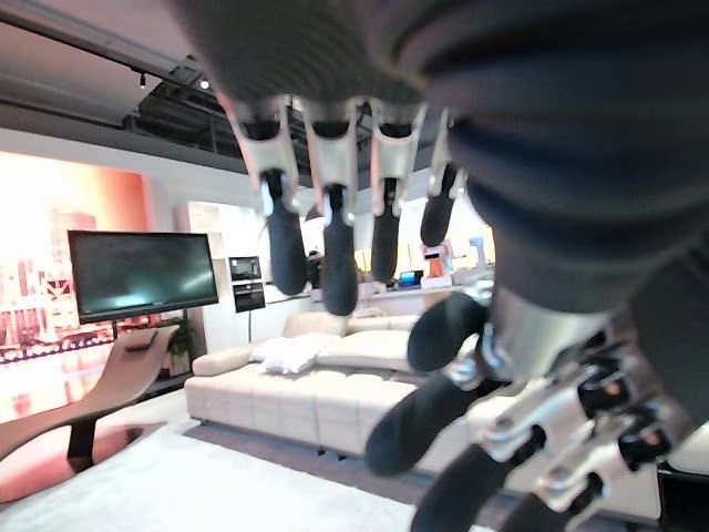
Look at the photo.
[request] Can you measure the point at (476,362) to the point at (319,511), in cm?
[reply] Approximately 165.8 cm.
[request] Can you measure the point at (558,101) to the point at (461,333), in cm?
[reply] Approximately 6.0 cm.
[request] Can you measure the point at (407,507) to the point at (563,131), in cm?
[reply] Approximately 166.5 cm.
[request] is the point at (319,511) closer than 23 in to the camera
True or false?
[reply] False.
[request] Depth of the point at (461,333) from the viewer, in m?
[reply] Looks like 0.092 m.
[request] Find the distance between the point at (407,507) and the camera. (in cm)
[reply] It's about 141.0 cm away.
